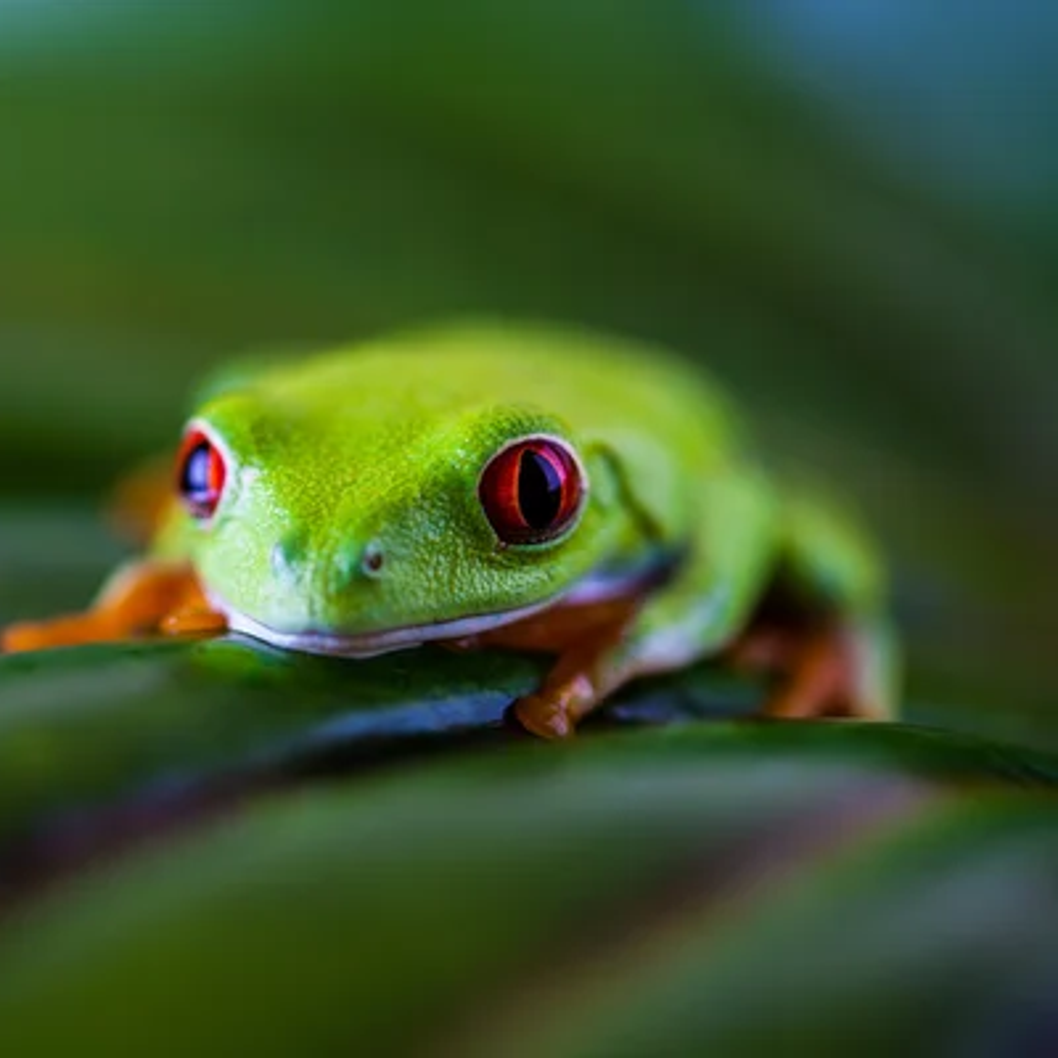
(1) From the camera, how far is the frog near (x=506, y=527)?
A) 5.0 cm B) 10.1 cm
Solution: B
